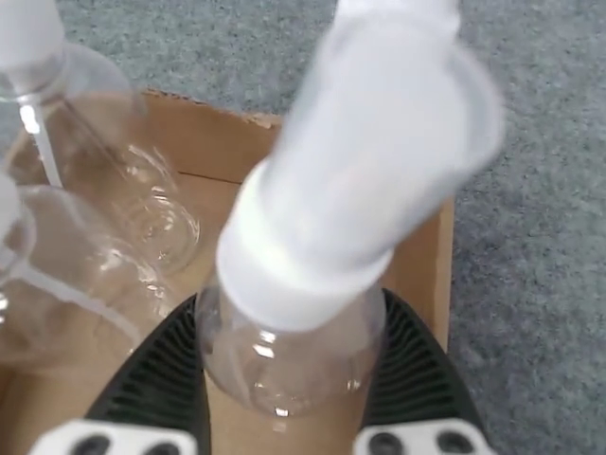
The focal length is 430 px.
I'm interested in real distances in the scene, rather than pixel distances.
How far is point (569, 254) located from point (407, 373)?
7.02 inches

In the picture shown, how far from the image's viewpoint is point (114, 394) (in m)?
0.084

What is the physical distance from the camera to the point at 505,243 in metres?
0.232

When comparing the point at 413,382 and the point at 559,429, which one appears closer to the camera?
the point at 413,382

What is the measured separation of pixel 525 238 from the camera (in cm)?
23.2

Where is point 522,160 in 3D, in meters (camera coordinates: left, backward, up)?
(-0.131, -0.254, 0.037)

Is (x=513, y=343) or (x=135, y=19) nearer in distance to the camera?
(x=513, y=343)

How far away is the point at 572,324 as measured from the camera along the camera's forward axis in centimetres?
21.2

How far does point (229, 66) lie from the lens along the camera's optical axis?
28.0cm

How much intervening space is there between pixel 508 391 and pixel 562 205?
4.26 inches

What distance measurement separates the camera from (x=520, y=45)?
0.287 metres

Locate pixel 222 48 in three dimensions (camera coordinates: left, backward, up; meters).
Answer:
(0.051, -0.286, 0.116)

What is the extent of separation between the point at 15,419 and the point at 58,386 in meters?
0.022

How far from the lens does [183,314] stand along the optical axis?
0.373 feet

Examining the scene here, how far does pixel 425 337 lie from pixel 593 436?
147mm

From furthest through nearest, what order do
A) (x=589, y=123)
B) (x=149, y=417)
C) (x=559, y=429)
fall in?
(x=589, y=123)
(x=559, y=429)
(x=149, y=417)

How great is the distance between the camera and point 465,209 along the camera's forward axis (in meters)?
0.241

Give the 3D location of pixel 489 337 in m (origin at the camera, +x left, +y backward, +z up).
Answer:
(-0.093, -0.211, -0.056)

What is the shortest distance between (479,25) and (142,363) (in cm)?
30.3

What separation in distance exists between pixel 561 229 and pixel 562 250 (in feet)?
0.040

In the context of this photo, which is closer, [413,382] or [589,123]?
[413,382]

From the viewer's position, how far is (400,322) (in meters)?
0.113

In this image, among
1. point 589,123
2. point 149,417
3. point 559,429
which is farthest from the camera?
point 589,123
